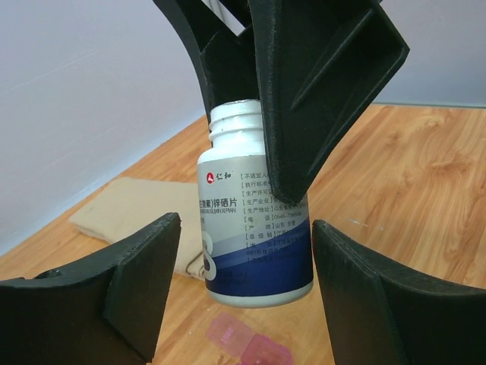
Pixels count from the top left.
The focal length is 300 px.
Which way, and how far, should the hand shift sideways to be centered on the containers at <250, 346>?
Right by 0.4 cm

